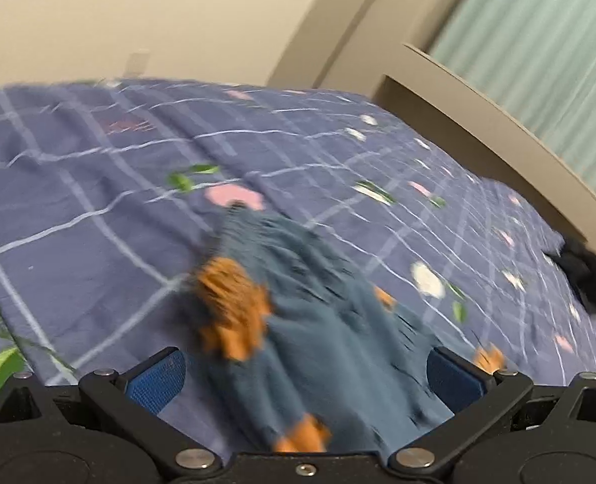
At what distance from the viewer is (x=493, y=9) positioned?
68.69 inches

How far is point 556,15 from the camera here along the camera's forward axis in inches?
61.79

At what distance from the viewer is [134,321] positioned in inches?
6.54

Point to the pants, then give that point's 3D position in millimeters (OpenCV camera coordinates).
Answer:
(317, 331), at (9, 42, 176)

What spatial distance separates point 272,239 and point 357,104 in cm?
95.4

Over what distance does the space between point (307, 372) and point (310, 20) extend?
207.1 centimetres

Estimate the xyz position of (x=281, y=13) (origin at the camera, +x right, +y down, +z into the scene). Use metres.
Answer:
(-0.090, -1.160, 1.655)

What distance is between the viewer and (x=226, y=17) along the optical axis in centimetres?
139.3

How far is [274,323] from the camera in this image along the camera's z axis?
0.17m

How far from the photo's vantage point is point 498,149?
1.64m

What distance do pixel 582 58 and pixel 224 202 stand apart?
2458mm

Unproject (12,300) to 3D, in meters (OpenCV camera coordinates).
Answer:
(-0.129, 0.024, 0.132)

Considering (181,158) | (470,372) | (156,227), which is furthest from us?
(181,158)

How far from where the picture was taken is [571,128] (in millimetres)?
1756

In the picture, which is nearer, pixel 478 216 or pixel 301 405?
pixel 301 405

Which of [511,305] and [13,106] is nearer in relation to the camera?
[13,106]

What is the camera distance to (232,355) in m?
0.15

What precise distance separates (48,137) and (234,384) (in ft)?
0.74
